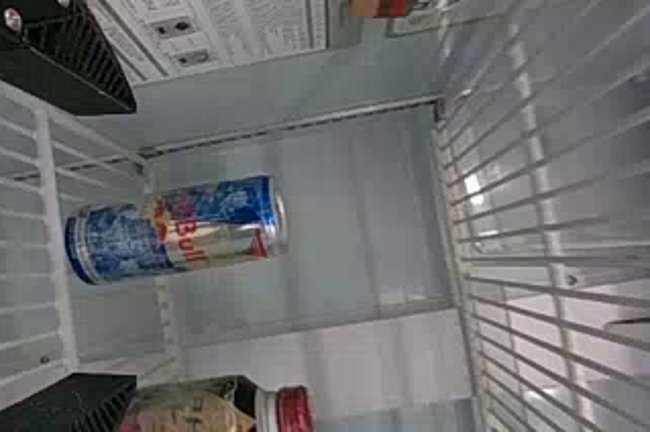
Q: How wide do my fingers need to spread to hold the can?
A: 4.9 centimetres
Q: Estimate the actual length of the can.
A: 13.3 centimetres
